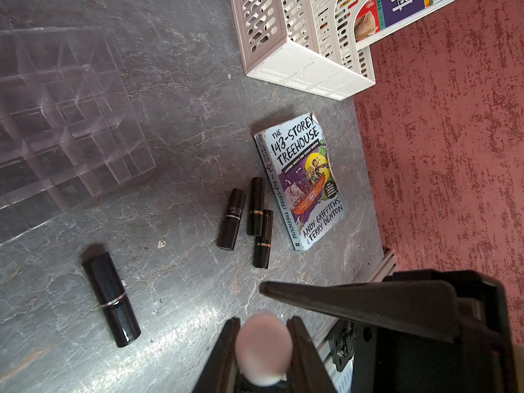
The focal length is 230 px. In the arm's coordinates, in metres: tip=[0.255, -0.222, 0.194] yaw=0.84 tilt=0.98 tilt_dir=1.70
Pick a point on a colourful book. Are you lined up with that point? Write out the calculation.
Colourful book: at (290, 144)
Where the gripper would land if lowered straight down: (128, 283)
Error right in the image ≈ 0.212 m
Error up in the image ≈ 0.187 m
Image right, in the arm's axes = (cos(yaw), sin(yaw)) = (cos(0.84), sin(0.84)) = (0.667, 0.745)
Image up, in the arm's axes = (-sin(yaw), cos(yaw)) = (-0.745, 0.667)
Move = error right × image right + error up × image up = 0.212 × (0.667, 0.745) + 0.187 × (-0.745, 0.667) = (0.002, 0.283) m
Target = tip + move = (0.255, -0.222) + (0.002, 0.283) = (0.257, 0.061) m
Distance to move = √(0.002² + 0.283²) = 0.283 m
Lined up (within 0.02 m)? 0.283 ≥ 0.02, so no
